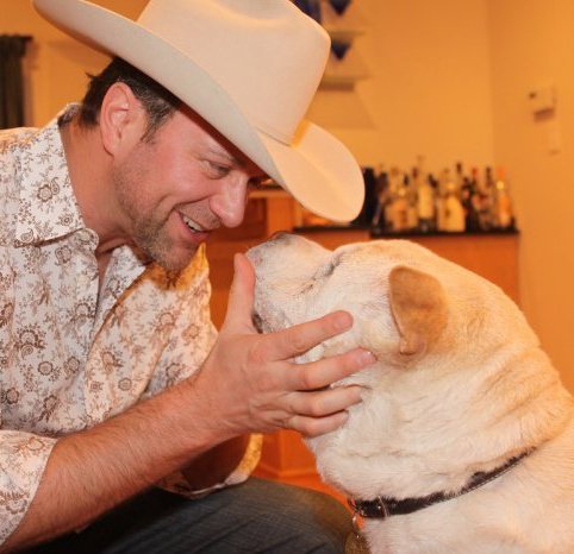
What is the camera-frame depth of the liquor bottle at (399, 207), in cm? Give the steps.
Opposite edges: (399, 175), (399, 232)
Physical size across the line of sight ≈ 33.0 cm
Apparent size = 232 − 175 = 57 px
Focal length ≈ 850 px
Distance = focal length × physical size / apparent size = 850 × 33.0 / 57 = 492.1 cm
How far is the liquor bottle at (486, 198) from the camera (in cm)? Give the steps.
Opposite edges: (490, 167), (487, 230)
Physical size across the line of sight ≈ 38.9 cm
Apparent size = √((490 − 487)² + (230 − 167)²) = 63 px
Distance = focal length × physical size / apparent size = 850 × 38.9 / 63 = 524.8 cm
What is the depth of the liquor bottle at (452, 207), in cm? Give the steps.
Opposite edges: (452, 181), (452, 232)
Physical size across the line of sight ≈ 30.2 cm
Apparent size = 232 − 181 = 51 px
Distance = focal length × physical size / apparent size = 850 × 30.2 / 51 = 503.3 cm
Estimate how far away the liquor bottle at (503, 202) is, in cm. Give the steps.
Opposite edges: (499, 169), (506, 228)
Physical size across the line of sight ≈ 36.9 cm
Apparent size = √((506 − 499)² + (228 − 169)²) = 59 px
Distance = focal length × physical size / apparent size = 850 × 36.9 / 59 = 531.6 cm
